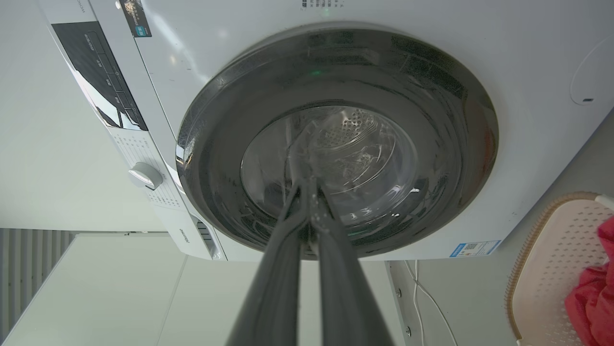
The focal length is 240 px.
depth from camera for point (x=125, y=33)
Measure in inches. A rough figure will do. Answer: 12 inches.
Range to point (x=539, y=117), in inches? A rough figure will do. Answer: 15 inches.
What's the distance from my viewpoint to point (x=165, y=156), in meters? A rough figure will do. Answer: 0.42 meters.
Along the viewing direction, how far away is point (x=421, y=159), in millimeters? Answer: 383 millimeters.
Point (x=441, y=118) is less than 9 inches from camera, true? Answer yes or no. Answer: No.
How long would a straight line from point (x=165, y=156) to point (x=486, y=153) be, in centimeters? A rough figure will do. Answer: 53 centimeters.
